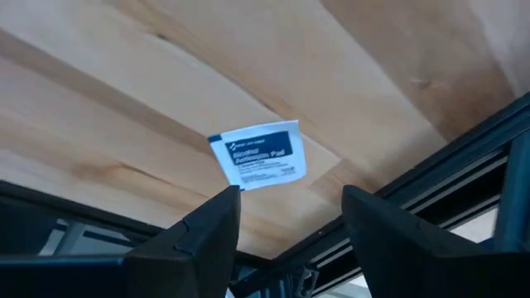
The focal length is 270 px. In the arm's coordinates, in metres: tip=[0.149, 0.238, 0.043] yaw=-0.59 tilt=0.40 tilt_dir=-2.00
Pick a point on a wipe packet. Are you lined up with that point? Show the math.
Wipe packet: at (258, 150)
Where the gripper would land: (283, 118)
Gap right in the picture ≈ -0.014 m
Gap up in the picture ≈ -0.022 m
Picture right, in the arm's axes = (cos(yaw), sin(yaw)) = (cos(-0.59), sin(-0.59)) = (0.831, -0.556)
Picture up, in the arm's axes = (-sin(yaw), cos(yaw)) = (0.556, 0.831)
Move = gap right × picture right + gap up × picture up = -0.014 × (0.831, -0.556) + (-0.022) × (0.556, 0.831) = (-0.024, -0.010) m
Target = tip + move = (0.149, 0.238) + (-0.024, -0.010) = (0.125, 0.228) m
Distance to move = √((-0.024)² + (-0.010)²) = 0.026 m
Lined up (within 0.02 m)? 0.026 ≥ 0.02, so no
